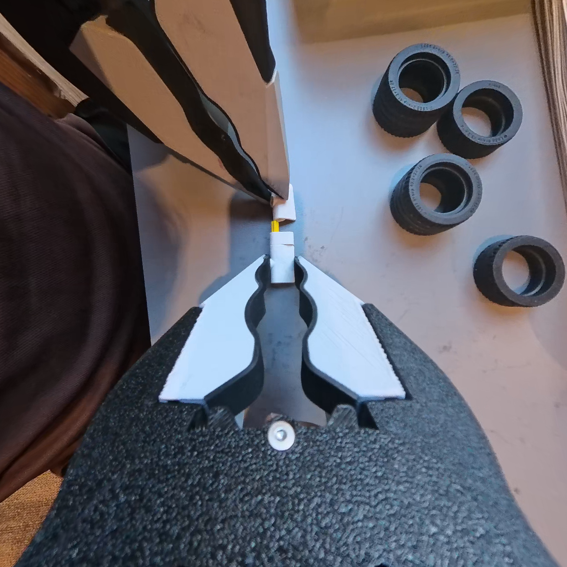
Say the depth of point (x=72, y=118). Give it in cm. A rough figure will do. Digits only.
Answer:
26
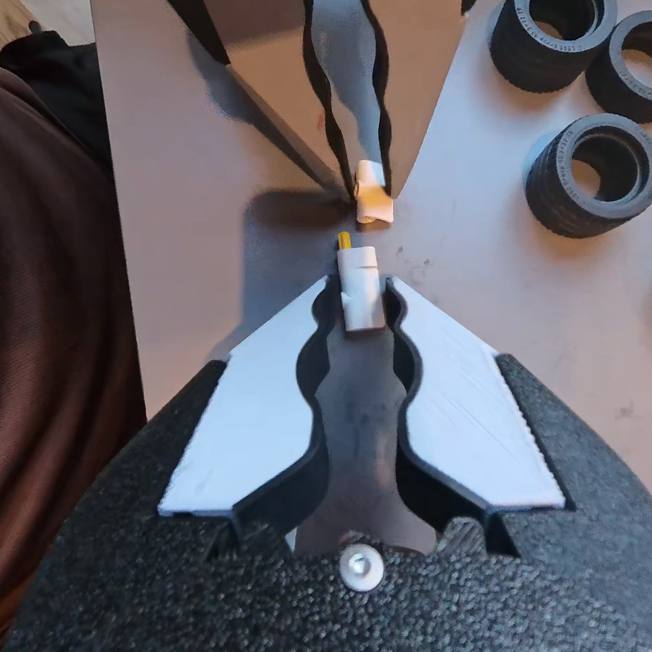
Say the depth of point (x=446, y=306). Give it in cm. A rough figure will do. Digits only.
Answer:
15
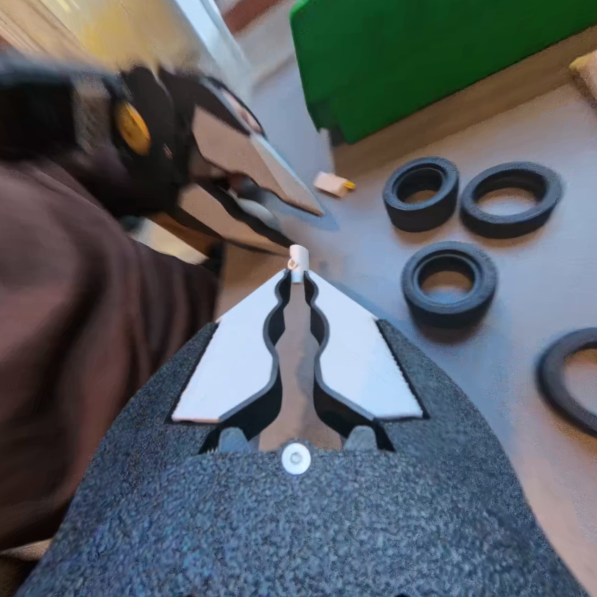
Say the depth of point (x=380, y=201). Give it in cm. A rough figure will do. Digits only.
Answer:
19
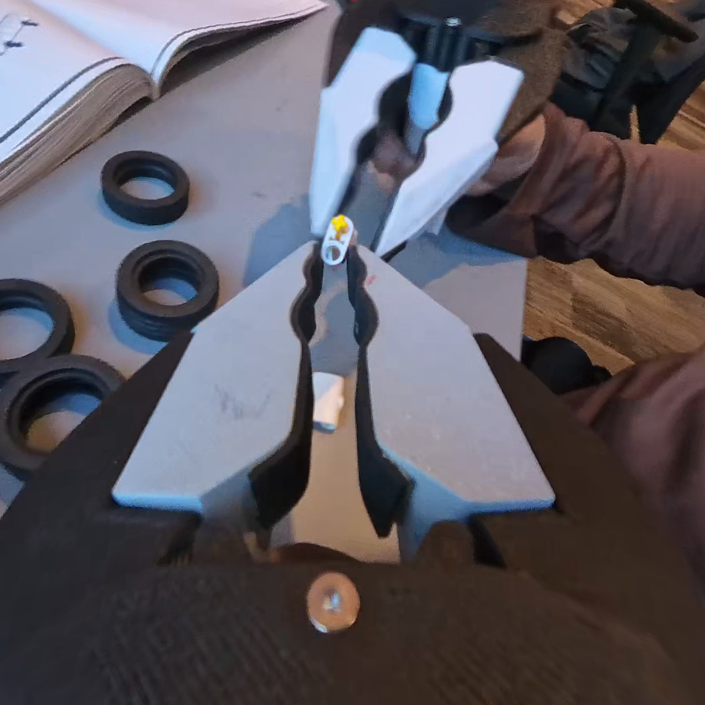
Say the depth of point (x=543, y=199). Give it in cm. A rough figure will do. Digits only.
Answer:
30
